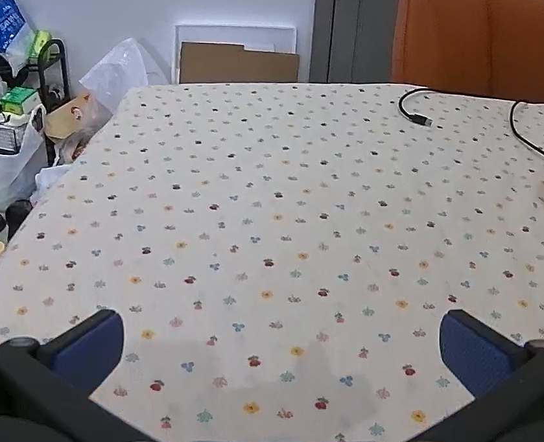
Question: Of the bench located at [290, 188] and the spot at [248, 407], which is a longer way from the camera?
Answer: The bench located at [290, 188].

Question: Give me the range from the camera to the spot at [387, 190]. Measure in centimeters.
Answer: 42 cm.

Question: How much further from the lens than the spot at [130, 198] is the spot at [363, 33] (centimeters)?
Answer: 132 cm.

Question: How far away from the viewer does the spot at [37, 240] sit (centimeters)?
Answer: 34 cm.

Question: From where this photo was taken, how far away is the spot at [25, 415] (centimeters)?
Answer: 8 cm.

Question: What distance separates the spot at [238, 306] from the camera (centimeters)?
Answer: 30 cm.

